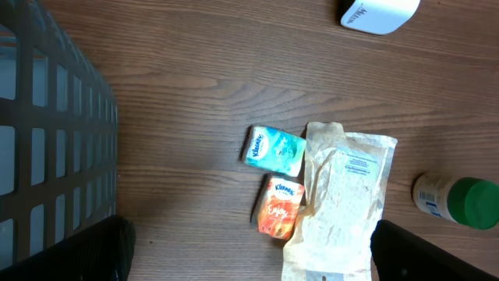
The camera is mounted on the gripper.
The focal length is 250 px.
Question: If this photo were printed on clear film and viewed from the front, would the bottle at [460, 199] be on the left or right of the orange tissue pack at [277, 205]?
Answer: Right.

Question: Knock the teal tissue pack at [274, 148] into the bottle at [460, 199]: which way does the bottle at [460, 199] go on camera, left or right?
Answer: Right.

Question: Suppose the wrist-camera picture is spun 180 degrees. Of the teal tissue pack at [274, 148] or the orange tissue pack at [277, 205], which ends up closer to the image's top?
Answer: The orange tissue pack.

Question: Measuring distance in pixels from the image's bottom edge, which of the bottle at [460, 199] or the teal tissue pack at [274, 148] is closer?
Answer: The bottle.

